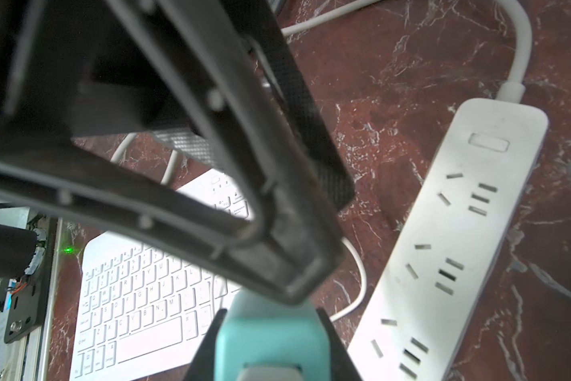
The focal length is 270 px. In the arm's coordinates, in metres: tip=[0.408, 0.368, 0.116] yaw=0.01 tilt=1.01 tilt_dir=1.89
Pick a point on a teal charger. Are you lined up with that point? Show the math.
Teal charger: pixel (264, 341)
Spot straight below the gripper: (337, 320)
Gap right in the image ≈ 0.016 m (measured parallel to the ground, though from here the point appears left of the landing spot)
Gap up in the image ≈ -0.002 m
Image right, in the arm's axes = (cos(yaw), sin(yaw)) = (cos(0.01), sin(0.01)) = (1.000, 0.010)
Image up, in the arm's axes = (-sin(yaw), cos(yaw)) = (-0.010, 1.000)
Move = gap right × image right + gap up × image up = 0.016 × (1.000, 0.010) + (-0.002) × (-0.010, 1.000) = (0.016, -0.002) m
Goal = tip + move = (0.408, 0.368) + (0.016, -0.002) = (0.424, 0.366) m
Length of the move = √(0.016² + (-0.002)²) = 0.016 m
Lined up (within 0.02 m)? 0.016 < 0.02, so yes
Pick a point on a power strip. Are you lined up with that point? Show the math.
Power strip: pixel (445, 247)
Spot straight below the gripper: (337, 320)
Gap right in the image ≈ 0.066 m
Gap up in the image ≈ 0.032 m
Image right, in the arm's axes = (cos(yaw), sin(yaw)) = (cos(0.01), sin(0.01)) = (1.000, 0.010)
Image up, in the arm's axes = (-sin(yaw), cos(yaw)) = (-0.010, 1.000)
Move = gap right × image right + gap up × image up = 0.066 × (1.000, 0.010) + 0.032 × (-0.010, 1.000) = (0.066, 0.033) m
Goal = tip + move = (0.408, 0.368) + (0.066, 0.033) = (0.474, 0.401) m
Length of the move = √(0.066² + 0.033²) = 0.074 m
Lined up (within 0.02 m)? 0.074 ≥ 0.02, so no
